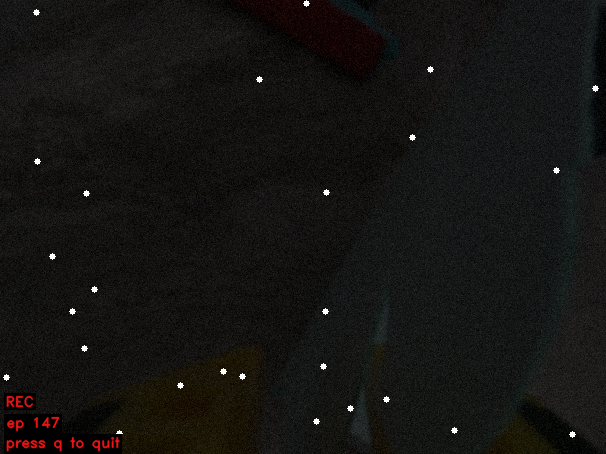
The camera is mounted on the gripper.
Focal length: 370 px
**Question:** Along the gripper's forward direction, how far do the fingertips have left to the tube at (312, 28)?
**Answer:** 11.0 inches

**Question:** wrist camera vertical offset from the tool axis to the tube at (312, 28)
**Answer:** up 3.5 inches

